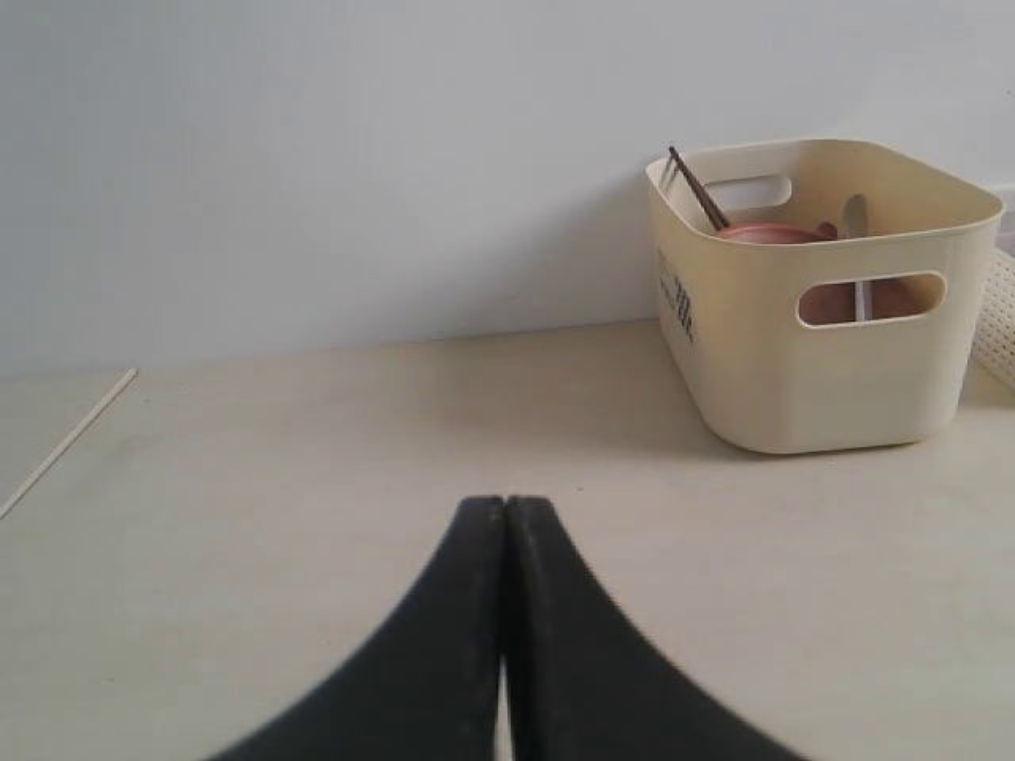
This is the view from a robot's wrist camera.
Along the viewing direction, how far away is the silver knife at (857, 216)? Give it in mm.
The silver knife at (857, 216) sits about 581 mm away.
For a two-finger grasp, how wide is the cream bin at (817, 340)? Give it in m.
I'd say 0.213 m.
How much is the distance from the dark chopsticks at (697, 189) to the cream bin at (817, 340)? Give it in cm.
Looks like 18.6 cm.
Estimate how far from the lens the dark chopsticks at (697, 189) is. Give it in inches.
Estimated at 22.8 in.
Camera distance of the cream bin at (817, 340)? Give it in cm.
Roughly 43.3 cm from the viewpoint.
